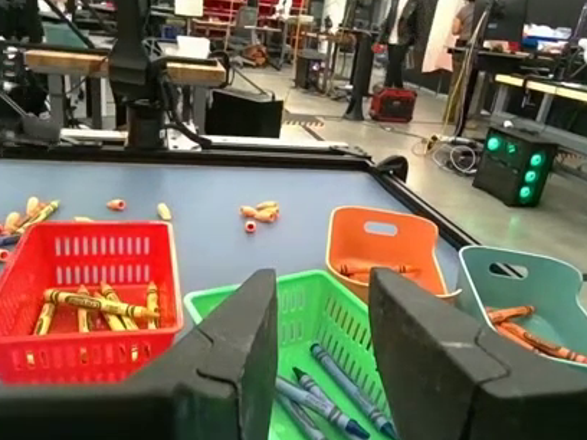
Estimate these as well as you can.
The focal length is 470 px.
Measured from the camera, the spot at [71, 140] is seventy-one centimetres away.
The spot at [369, 121] appears at a camera distance of five hundred thirty-seven centimetres.
Taking the spot at [550, 223] as the reference, the spot at [442, 98] is farther away by two hundred five centimetres.
The distance separating the spot at [252, 422] and the spot at [442, 98] is roughly five hundred ninety-one centimetres.
When the spot at [429, 350] and the spot at [245, 164] are compared by camera distance, the farther is the spot at [245, 164].
